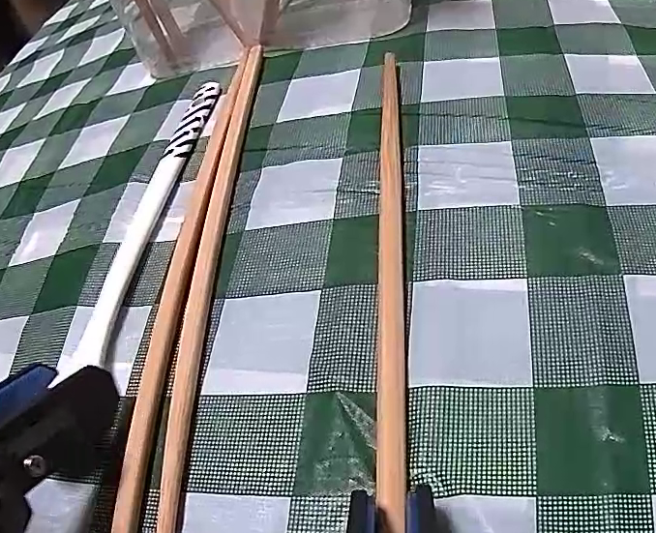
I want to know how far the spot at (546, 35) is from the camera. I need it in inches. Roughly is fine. It's roughly 9 in from the lens.
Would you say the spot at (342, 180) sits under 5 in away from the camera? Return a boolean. False
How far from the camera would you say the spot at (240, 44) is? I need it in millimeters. Close to 282 mm.
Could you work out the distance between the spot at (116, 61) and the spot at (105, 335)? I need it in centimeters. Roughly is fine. 23 cm
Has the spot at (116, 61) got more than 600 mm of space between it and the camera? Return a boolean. False
